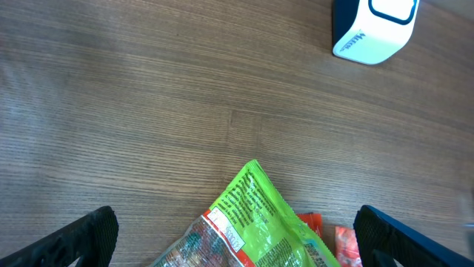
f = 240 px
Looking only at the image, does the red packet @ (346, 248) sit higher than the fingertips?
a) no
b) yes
a
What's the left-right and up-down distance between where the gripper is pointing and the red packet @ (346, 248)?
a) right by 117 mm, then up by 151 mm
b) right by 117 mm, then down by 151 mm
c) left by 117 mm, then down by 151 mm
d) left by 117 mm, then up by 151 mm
b
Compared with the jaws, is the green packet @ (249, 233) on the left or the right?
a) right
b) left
a
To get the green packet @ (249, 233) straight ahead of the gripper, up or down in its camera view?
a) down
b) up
a
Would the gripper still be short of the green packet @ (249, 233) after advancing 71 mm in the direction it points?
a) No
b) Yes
b
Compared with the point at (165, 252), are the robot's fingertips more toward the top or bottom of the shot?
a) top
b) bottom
a
